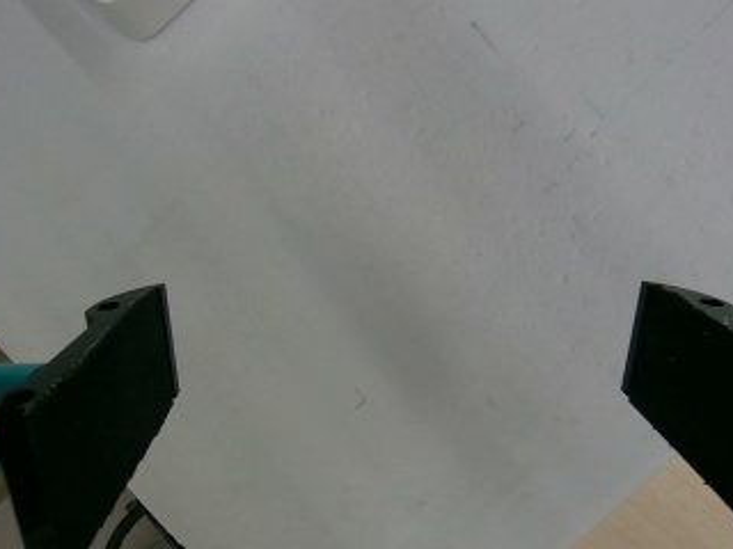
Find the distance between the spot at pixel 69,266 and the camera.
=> 20.3 cm
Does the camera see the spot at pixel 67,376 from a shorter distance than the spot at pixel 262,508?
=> Yes
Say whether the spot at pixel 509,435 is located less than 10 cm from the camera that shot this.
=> No
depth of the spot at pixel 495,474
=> 20.4 cm
